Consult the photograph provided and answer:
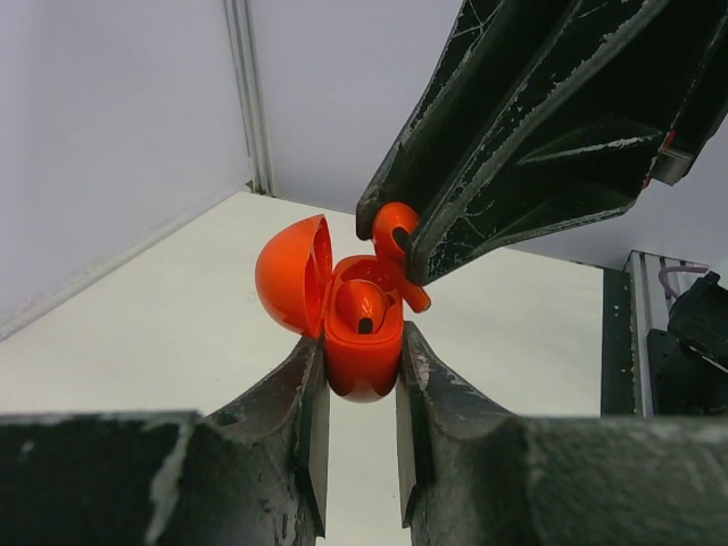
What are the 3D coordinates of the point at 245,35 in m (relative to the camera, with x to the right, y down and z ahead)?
(-0.228, -0.428, 0.798)

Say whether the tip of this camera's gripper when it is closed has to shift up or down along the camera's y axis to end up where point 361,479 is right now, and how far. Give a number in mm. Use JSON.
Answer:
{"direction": "down", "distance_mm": 174}

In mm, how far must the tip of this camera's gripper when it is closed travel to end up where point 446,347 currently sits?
423

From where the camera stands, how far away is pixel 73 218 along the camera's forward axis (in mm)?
614

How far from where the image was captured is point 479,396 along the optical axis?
0.086m

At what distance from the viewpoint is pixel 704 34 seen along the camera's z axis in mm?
103

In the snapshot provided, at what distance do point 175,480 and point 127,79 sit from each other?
75.3 centimetres

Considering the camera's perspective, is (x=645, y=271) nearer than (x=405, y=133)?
No

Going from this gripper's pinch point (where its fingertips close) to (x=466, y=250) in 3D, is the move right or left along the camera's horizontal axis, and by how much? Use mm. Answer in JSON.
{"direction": "right", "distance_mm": 27}

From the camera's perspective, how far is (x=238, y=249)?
73.5 centimetres

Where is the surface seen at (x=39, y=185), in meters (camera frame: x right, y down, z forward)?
(-0.425, -0.110, 0.562)

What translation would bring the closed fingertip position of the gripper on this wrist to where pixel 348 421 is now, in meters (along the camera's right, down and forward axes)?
(-0.021, 0.137, 0.315)

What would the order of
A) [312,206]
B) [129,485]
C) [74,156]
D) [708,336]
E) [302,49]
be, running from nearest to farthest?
[129,485] → [708,336] → [74,156] → [302,49] → [312,206]

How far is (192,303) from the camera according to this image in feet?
2.035

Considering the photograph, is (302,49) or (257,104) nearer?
(302,49)

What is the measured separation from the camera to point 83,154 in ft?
1.983

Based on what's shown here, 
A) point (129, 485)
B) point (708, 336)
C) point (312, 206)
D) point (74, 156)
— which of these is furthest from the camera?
point (312, 206)

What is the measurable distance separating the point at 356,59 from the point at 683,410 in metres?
0.683

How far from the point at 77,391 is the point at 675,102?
1.912 feet

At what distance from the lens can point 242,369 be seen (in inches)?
20.56

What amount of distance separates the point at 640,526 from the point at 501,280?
666 millimetres

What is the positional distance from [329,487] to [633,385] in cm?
36.6

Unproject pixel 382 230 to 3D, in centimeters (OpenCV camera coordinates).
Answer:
(0.3, -1.1, 11.3)

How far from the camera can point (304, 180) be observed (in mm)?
933

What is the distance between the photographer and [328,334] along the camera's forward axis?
0.108 m

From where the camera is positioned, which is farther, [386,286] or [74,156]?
[74,156]

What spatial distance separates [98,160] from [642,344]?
0.780 metres
